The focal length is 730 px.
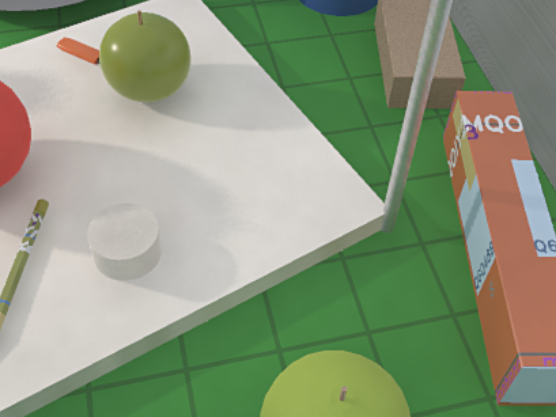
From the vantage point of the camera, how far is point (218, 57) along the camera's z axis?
1.775 ft

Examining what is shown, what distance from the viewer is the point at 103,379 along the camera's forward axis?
15.79 inches

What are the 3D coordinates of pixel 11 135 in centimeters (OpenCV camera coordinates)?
(-15.3, -4.2, 42.2)

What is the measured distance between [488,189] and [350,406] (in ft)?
0.565

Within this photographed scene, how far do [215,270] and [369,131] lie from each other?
168 mm

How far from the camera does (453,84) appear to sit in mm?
520

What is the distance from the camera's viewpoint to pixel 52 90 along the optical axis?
0.514 meters

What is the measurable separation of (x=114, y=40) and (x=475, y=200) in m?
0.249

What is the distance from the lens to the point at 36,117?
49.7 centimetres

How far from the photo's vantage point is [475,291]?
17.31 inches

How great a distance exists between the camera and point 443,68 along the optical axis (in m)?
0.519

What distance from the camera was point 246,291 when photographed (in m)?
0.426

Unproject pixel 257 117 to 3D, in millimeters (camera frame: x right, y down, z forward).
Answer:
(-14, -63, 504)
